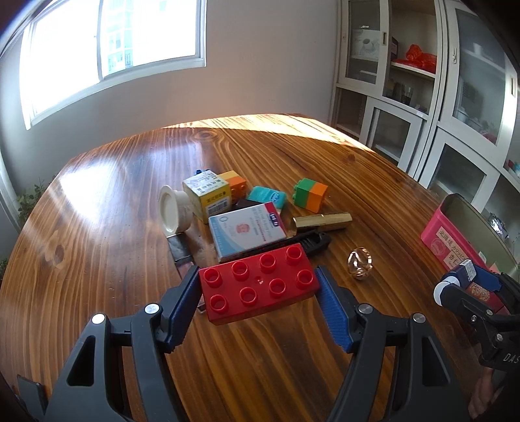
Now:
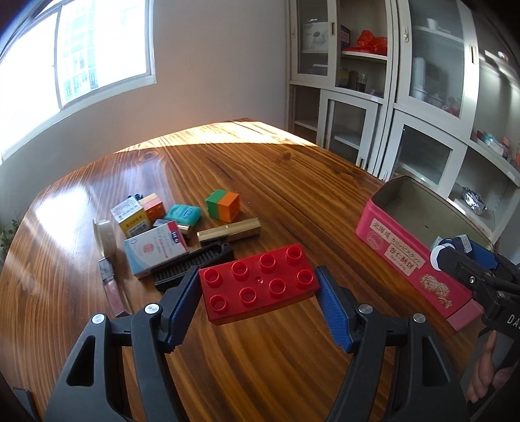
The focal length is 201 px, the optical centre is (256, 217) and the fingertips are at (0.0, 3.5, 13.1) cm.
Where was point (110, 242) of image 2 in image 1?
[186, 216]
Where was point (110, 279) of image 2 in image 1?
[187, 261]
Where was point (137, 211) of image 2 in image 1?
[222, 186]
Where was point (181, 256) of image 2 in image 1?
[279, 241]
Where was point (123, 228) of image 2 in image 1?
[203, 202]
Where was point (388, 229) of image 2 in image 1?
[451, 238]
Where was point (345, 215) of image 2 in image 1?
[410, 221]
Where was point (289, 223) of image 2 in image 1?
[369, 222]
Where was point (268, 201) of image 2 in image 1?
[346, 197]
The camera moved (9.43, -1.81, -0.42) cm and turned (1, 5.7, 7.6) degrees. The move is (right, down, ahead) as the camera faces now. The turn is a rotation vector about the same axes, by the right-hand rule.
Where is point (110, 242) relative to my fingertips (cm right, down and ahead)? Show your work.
In image 1: (186, 216)
Lens distortion: too large to triangulate
Depth by eye ≈ 21.2 cm
Right of the camera ≈ -19.3 cm
Down from the camera ≈ 3.4 cm
From the fingertips = (right, down, depth) - fingertips = (-19.3, 3.4, 21.2) - (0.0, 3.5, 13.1) = (-19.3, -0.1, 8.1) cm
Is that point where the fingertips would close? no
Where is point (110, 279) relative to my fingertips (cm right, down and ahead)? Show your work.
In image 1: (187, 261)
Lens distortion: too large to triangulate
Depth by eye ≈ 18.4 cm
Right of the camera ≈ -17.5 cm
Down from the camera ≈ 7.5 cm
From the fingertips = (right, down, depth) - fingertips = (-17.5, 7.5, 18.4) - (0.0, 3.5, 13.1) = (-17.5, 4.0, 5.3) cm
Is that point where the fingertips would close? no
